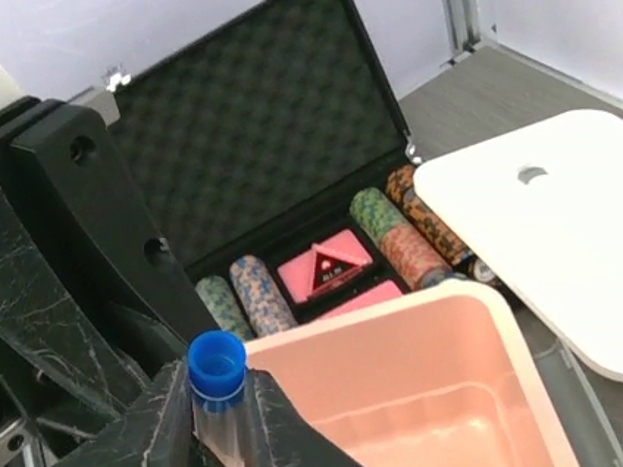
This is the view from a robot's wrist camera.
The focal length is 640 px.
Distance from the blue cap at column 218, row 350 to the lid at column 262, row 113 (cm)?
The vector from the lid at column 262, row 113 to the blue cap at column 218, row 350 has a length of 55.2 cm.
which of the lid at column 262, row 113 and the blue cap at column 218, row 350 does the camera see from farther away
Of the lid at column 262, row 113 and the blue cap at column 218, row 350, the one with the larger depth is the lid.
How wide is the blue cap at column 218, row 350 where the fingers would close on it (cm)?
The blue cap at column 218, row 350 is approximately 1.2 cm in width.
